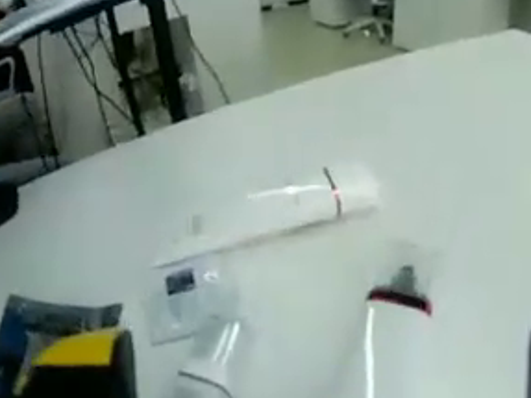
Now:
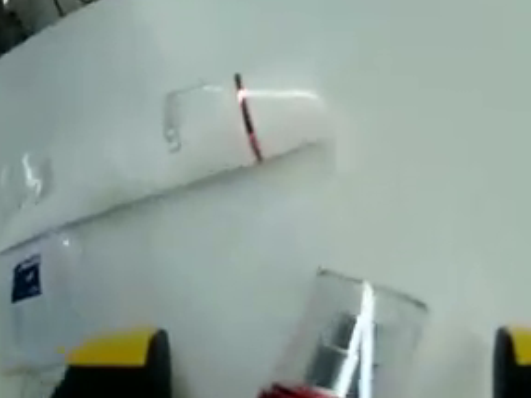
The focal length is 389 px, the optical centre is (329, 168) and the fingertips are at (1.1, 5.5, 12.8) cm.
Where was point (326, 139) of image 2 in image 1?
[381, 205]
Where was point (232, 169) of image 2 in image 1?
[322, 221]
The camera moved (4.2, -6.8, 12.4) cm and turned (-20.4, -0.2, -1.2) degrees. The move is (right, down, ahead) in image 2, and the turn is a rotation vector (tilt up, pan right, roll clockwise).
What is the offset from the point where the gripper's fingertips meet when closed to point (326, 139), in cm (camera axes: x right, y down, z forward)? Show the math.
In image 1: (381, 205)
Lens distortion: small
Without the rotation = (381, 205) rotated by (20.4, 0.2, 1.2) degrees = (385, 65)
Shift in y = 65 - 139 = -74 px
Pixels from centre = 65 - 168 = -103 px
Depth = (focal length * move down - pixels from centre * move ahead) / shift = (389 * (-6.8) - (-103) * 12.4) / (-74) = (-2645.2 - (-1277.2)) / (-74) = -1368 / (-74) = 18.5 cm
Right of the camera = (x - centre x) * depth / focal length = (326 - 329) * 18.5 / 389 = -0.1 cm
Down from the camera = (y - centre y) * depth / focal length = (139 - 168) * 18.5 / 389 = -1.4 cm
Offset = (right, down, depth) - fingertips = (-0.1, -1.4, 18.5) - (1.1, 5.5, 12.8) = (-1.2, -6.9, 5.7) cm
Between the fingers? no
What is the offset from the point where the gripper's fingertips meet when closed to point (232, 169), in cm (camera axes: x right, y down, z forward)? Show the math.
In image 1: (322, 221)
Lens distortion: small
Without the rotation = (322, 221) rotated by (20.4, 0.2, 1.2) degrees = (324, 81)
Shift in x = 324 - 232 = 92 px
Pixels from centre = 324 - 329 = -5 px
Depth = (focal length * move right - pixels from centre * move ahead) / shift = (389 * 4.2 - (-5) * 12.4) / 92 = (1633.8 - (-62)) / 92 = 1695.8 / 92 = 18.4 cm
Right of the camera = (x - centre x) * depth / focal length = (232 - 329) * 18.4 / 389 = -4.6 cm
Down from the camera = (y - centre y) * depth / focal length = (169 - 168) * 18.4 / 389 = 0.0 cm
Offset = (right, down, depth) - fingertips = (-4.6, 0.0, 18.4) - (1.1, 5.5, 12.8) = (-5.7, -5.5, 5.6) cm
Between the fingers? no
